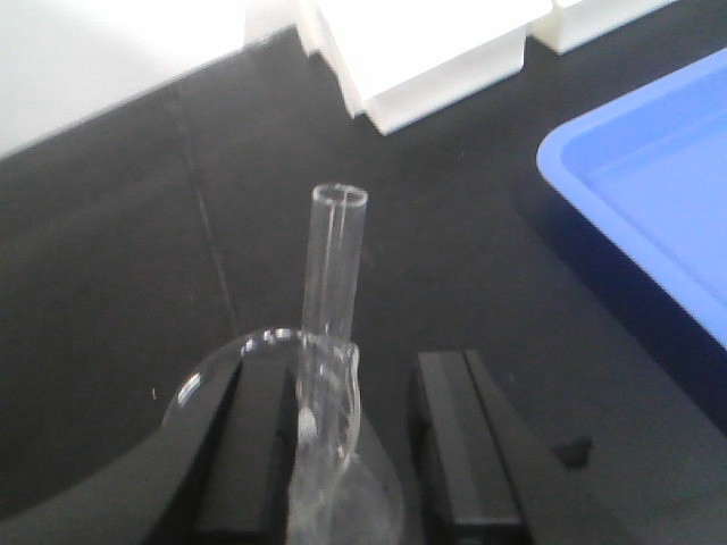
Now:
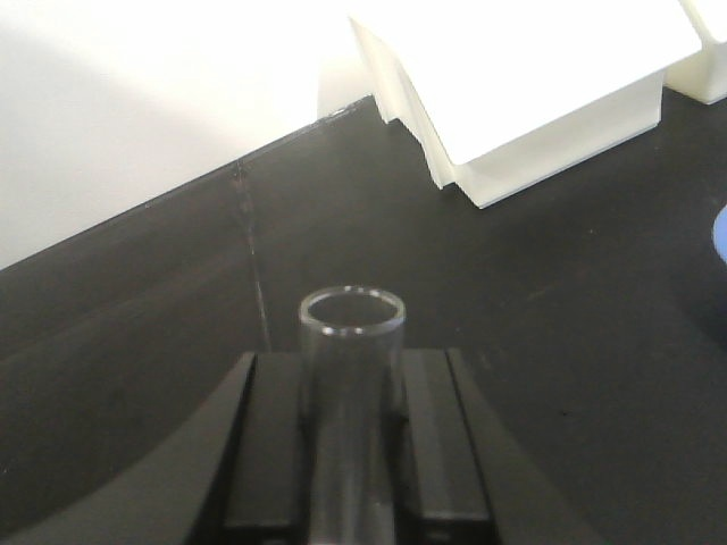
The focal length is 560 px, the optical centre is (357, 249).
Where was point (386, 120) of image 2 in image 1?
[307, 53]
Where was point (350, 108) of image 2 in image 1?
[274, 35]
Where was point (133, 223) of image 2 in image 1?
[69, 140]
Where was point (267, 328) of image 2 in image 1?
[211, 231]
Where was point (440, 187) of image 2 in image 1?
[352, 116]
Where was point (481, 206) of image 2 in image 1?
[384, 133]
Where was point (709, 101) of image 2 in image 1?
[559, 52]
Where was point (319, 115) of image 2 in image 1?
[246, 40]
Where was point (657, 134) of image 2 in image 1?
[520, 77]
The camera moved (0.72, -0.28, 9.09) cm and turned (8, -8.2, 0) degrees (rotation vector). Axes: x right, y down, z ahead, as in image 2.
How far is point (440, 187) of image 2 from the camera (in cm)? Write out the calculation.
Same point in image 1: (352, 116)
Lens distortion: small
Corrected for the turn = (352, 116) rotated by (-8, 8.2, 0) degrees = (432, 196)
Disparity in y = 196 - 187 = 9 px, too small to triangulate
Estimated depth ≈ 41.7 cm
